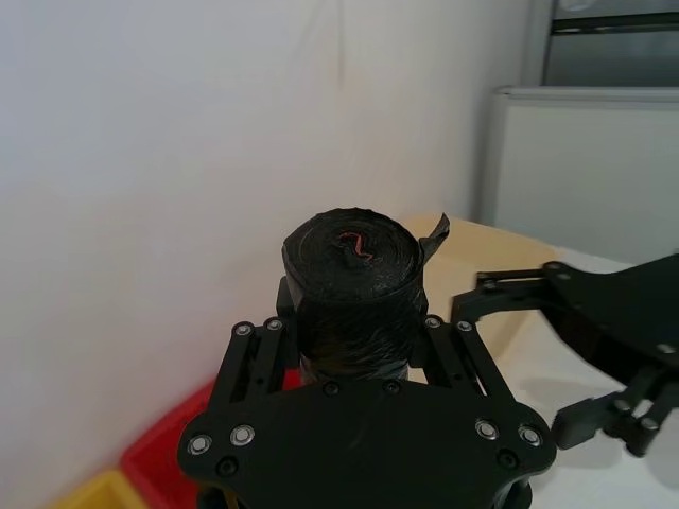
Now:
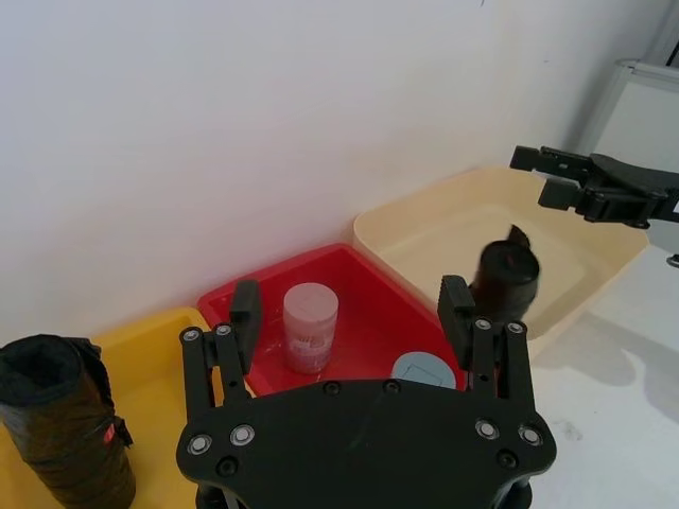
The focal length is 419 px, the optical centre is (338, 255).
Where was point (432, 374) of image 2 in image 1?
hidden
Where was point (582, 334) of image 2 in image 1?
[528, 365]
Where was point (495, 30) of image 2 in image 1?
[364, 104]
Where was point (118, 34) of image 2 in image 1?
out of view
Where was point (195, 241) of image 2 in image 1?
[99, 403]
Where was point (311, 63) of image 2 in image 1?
[177, 196]
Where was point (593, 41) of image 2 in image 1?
[465, 82]
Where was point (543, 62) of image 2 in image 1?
[423, 113]
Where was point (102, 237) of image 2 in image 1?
out of view
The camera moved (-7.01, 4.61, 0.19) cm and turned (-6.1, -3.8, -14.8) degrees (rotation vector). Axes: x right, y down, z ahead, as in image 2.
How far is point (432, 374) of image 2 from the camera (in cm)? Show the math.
Same point in image 1: hidden, so can't triangulate
Depth by eye ≈ 33.3 cm
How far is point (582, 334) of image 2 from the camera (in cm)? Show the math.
Same point in image 1: (528, 365)
Lens distortion: small
Without the rotation = (528, 365) rotated by (6.1, 3.8, 14.8) degrees = (527, 370)
Disparity in x = 527 − 582 = -55 px
Pixels from centre = 527 − 338 = 189 px
Depth = (focal length × move right − pixels from centre × move ahead) / disparity = (419 × (-7.01) − 189 × 0.19) / (-55) = (-2937.19 − 35.91) / (-55) = -2973.1 / (-55) = 54.1 cm
